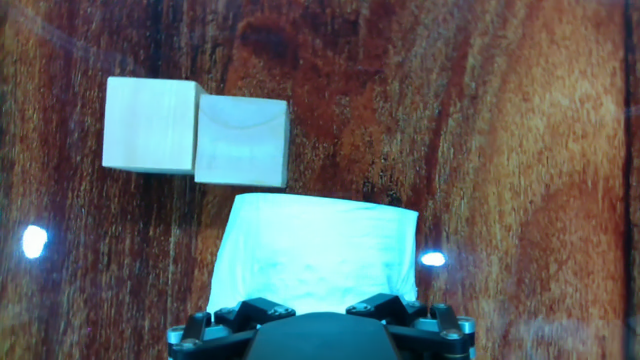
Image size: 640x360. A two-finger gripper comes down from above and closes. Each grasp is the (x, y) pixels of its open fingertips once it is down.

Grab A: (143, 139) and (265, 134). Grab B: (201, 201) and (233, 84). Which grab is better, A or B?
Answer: B

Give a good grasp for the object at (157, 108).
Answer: [[198, 196], [210, 77]]

